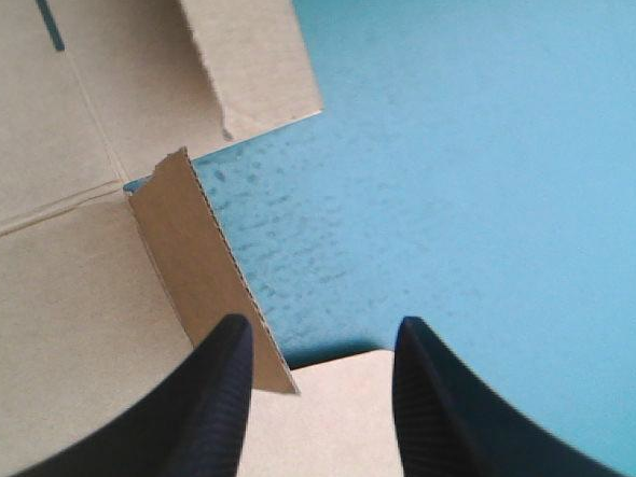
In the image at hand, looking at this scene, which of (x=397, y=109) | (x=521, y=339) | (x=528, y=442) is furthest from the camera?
(x=521, y=339)

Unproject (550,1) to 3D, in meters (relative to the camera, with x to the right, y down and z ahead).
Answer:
(0.130, -0.133, 0.295)

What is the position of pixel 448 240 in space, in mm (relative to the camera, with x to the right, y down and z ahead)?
(73, 1, 296)

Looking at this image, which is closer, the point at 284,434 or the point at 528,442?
the point at 528,442

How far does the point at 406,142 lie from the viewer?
0.909 ft

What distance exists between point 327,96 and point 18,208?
0.471ft

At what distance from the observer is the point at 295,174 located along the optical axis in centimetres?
25.7

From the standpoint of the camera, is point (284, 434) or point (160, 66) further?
point (284, 434)

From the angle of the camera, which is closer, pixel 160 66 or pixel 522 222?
pixel 160 66

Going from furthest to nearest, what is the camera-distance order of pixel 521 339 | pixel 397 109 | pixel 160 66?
pixel 521 339, pixel 397 109, pixel 160 66

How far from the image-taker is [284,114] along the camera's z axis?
0.812 feet

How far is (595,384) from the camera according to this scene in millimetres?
354

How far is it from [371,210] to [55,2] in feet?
0.548

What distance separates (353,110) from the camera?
0.864 feet

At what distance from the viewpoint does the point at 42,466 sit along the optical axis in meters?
0.066

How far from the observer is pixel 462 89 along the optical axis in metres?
0.285

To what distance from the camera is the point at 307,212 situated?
0.860ft

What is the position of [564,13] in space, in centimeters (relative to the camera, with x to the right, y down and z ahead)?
(14.0, -12.8, 30.0)

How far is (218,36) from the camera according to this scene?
23.0 cm

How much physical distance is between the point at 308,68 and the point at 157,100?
0.071 meters

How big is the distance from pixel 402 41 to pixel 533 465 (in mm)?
238

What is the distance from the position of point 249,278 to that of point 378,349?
3.27 inches

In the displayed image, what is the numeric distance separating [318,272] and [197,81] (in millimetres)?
108
